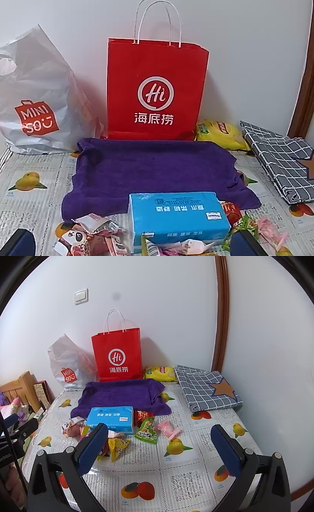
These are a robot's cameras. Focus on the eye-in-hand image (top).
Input: Camera distance of the red paper bag at pixel (x=157, y=90) in millimetres? No need to be exact.
Output: 551 millimeters
Input: Which one is closer up, the blue tissue box at pixel (x=176, y=217) or the purple towel at pixel (x=157, y=168)?
Output: the blue tissue box
Input: Camera-to-surface at (x=299, y=66) range in millimetres? No need to be exact.
Output: 724 millimeters
Input: Which is the more distant of the white plastic bag at pixel (x=31, y=102) and the surface at (x=304, y=174)?
Output: the surface at (x=304, y=174)
Input: Please compare the surface at (x=24, y=119) and the surface at (x=227, y=72) and say which is nearer to the camera.
Output: the surface at (x=24, y=119)
Input: Please report the distance between the lens and the surface at (x=203, y=251). I need it in millimetres. No need to be exact.
Output: 336 millimeters
Input: From the camera's viewpoint, is the surface at (x=154, y=36) closer in than the surface at (x=56, y=139)? Answer yes or no.
Output: no
